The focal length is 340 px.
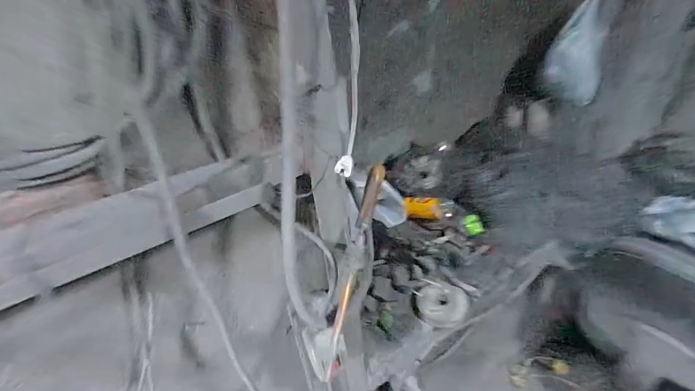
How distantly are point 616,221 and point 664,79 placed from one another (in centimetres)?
39.6

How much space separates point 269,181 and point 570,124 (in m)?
1.03

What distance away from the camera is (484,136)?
1.12 m

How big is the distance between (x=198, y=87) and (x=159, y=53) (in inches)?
1.87

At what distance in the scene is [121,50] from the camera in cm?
29.6

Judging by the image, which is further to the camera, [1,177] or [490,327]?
[490,327]

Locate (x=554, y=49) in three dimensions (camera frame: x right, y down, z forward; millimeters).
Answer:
(612, -432, 1007)

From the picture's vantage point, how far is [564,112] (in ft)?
3.43

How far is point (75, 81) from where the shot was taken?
11.76 inches

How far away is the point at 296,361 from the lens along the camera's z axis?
2.337 ft

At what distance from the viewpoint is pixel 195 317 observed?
0.50m

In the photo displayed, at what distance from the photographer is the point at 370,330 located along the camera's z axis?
0.76 meters

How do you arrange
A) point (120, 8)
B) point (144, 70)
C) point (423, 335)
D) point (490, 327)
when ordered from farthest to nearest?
point (490, 327) → point (423, 335) → point (144, 70) → point (120, 8)

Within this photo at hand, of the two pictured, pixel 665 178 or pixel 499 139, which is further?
pixel 499 139

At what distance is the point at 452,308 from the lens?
0.81 metres

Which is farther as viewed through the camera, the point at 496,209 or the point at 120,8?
the point at 496,209

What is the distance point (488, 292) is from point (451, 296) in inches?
5.56

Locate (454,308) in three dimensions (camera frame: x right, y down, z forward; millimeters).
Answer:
(253, 267, 808)

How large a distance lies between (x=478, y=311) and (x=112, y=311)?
0.79 meters

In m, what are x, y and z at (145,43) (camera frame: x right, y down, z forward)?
(-0.181, -0.137, 0.306)

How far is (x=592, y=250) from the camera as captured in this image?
3.297ft

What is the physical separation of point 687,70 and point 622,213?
1.293ft

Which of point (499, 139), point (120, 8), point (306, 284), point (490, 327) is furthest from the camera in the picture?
point (490, 327)
